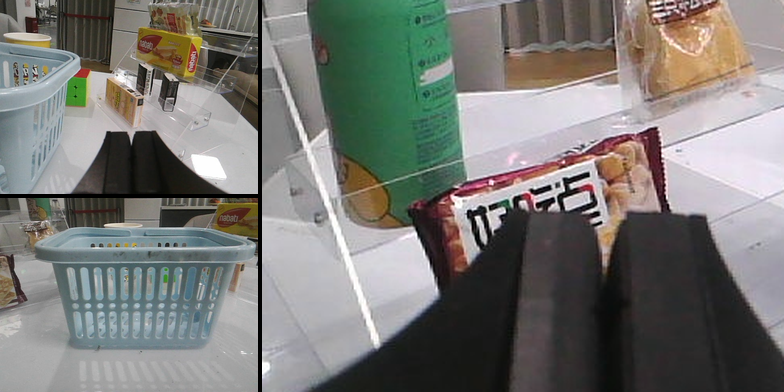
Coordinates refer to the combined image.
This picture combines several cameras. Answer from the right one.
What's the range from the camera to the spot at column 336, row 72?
about 372 mm
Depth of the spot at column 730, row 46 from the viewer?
about 494 mm
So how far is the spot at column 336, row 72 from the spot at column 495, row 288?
about 299 mm
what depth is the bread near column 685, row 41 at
about 481 mm
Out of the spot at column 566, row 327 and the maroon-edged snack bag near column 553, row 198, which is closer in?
the spot at column 566, row 327
